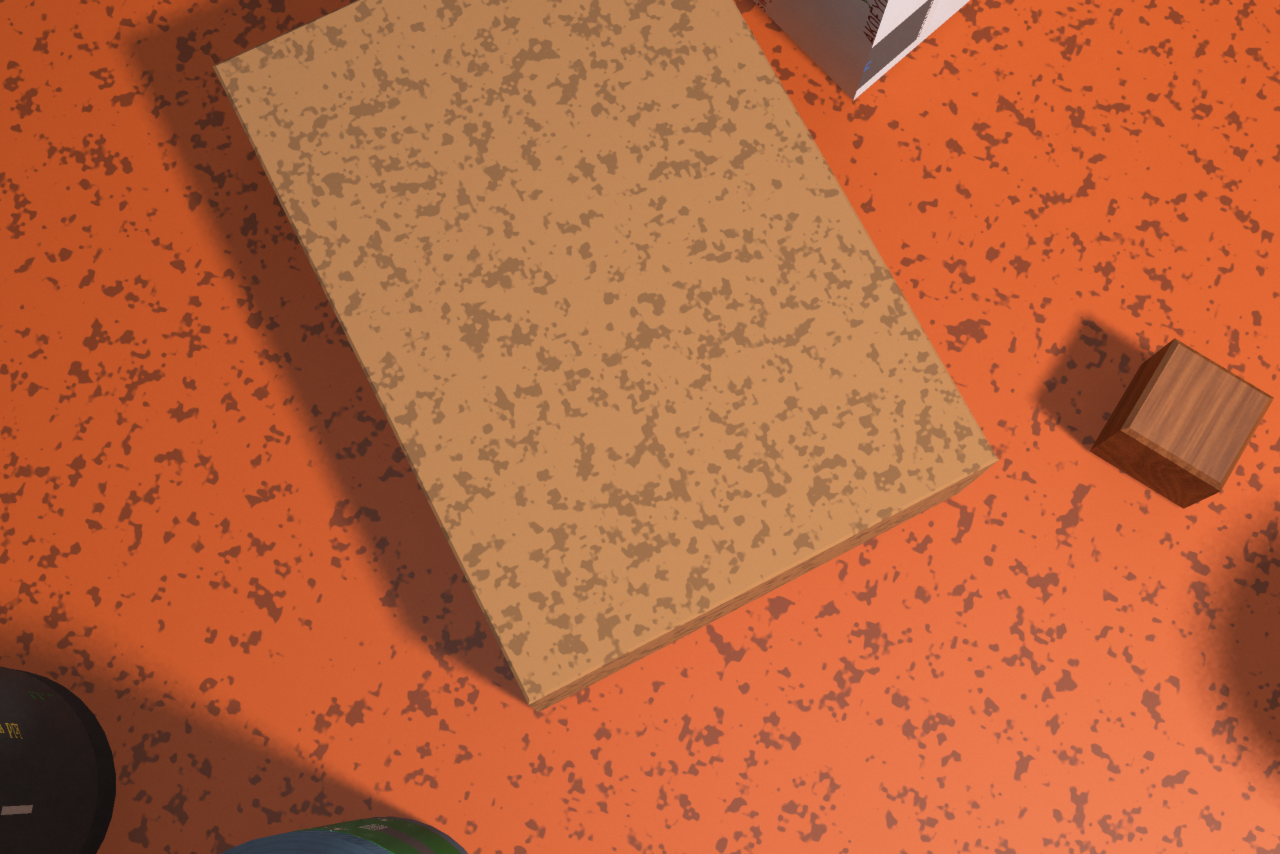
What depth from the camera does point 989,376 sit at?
440 millimetres

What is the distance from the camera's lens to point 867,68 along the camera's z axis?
439 mm

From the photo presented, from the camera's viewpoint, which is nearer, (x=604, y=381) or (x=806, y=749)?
(x=604, y=381)

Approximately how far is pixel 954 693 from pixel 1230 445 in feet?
0.322

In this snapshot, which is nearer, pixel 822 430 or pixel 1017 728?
pixel 822 430

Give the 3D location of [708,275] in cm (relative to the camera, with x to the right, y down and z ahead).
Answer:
(1.7, -3.9, 39.3)

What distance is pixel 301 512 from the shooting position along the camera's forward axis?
0.429m

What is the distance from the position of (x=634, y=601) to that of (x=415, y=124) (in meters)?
0.136

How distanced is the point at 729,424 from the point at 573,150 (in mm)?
83

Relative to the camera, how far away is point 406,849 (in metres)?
0.329

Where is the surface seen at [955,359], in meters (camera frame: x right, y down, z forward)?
(0.090, -0.019, 0.441)

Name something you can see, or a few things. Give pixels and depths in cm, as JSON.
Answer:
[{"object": "box", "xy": [603, 309], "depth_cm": 39.1}]

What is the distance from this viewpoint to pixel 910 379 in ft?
1.272

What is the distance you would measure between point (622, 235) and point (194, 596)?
0.154 metres

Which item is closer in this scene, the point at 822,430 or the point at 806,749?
the point at 822,430

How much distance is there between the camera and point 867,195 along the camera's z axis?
45.1cm

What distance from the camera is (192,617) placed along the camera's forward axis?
0.422 metres

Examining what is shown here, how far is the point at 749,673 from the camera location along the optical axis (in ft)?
1.380
